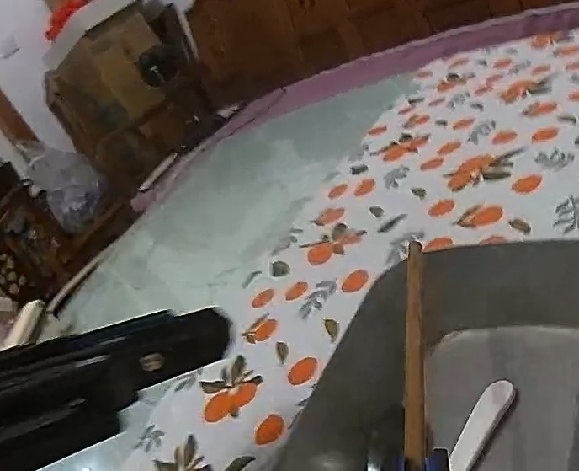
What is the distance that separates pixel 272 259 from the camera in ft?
1.45

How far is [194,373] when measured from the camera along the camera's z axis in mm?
382

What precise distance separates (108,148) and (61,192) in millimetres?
247

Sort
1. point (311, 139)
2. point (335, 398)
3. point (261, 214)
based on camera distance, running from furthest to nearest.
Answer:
point (311, 139) > point (261, 214) > point (335, 398)

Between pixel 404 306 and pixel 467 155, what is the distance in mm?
206

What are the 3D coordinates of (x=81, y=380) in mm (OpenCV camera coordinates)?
(-50, 31, 112)

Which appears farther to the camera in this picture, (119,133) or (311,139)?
(119,133)

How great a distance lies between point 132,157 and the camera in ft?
6.02

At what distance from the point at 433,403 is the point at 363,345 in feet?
0.15

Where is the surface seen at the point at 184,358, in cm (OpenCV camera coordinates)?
(-3.6, 3.9, 16.7)

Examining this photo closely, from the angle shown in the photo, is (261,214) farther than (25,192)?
No

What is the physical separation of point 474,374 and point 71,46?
2.05 meters

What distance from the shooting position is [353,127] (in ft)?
2.00

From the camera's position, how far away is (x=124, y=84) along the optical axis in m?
1.87

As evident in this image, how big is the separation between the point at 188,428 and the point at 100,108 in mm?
1848

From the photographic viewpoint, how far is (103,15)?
1.80 m

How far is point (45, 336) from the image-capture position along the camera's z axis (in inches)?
25.63

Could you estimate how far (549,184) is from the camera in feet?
1.00

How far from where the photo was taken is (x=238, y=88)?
191.3 centimetres

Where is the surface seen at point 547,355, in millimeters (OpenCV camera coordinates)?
(113, 51, 204)

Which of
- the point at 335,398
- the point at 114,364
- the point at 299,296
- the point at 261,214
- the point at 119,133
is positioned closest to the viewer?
the point at 114,364

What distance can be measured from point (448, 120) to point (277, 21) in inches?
52.47

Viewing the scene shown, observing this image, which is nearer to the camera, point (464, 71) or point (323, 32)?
point (464, 71)
